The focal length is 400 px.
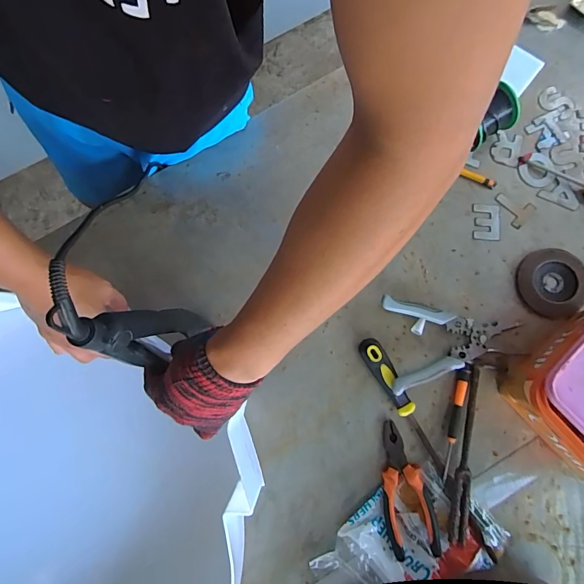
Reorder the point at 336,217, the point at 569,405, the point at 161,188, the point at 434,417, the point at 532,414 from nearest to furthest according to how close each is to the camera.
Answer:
the point at 336,217, the point at 569,405, the point at 532,414, the point at 434,417, the point at 161,188

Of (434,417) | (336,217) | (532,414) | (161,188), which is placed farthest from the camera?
(161,188)

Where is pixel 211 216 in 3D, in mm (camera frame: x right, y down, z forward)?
(-120, -111, 584)

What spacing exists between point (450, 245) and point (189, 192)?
0.39 metres

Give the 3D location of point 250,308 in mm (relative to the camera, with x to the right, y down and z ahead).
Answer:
(-36, 15, 341)

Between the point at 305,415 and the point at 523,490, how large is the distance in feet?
0.98

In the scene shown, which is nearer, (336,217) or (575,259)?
(336,217)

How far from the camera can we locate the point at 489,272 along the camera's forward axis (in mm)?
559

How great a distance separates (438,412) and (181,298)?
0.39m

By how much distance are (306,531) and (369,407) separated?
0.18m

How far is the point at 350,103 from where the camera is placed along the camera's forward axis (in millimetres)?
616

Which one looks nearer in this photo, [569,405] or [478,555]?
[569,405]

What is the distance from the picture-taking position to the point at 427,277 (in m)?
0.56

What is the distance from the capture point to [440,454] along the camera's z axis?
1.669 ft

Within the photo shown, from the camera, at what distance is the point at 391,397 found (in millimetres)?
524

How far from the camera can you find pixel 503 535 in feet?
1.61

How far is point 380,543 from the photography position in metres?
0.48

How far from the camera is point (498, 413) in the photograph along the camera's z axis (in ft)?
1.72

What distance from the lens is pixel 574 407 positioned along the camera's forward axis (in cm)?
40.3

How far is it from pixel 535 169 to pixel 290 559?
2.083 feet

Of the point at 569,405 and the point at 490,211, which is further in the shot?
the point at 490,211

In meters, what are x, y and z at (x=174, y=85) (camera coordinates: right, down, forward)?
(-0.095, -0.167, 0.320)

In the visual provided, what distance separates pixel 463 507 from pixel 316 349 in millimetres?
264
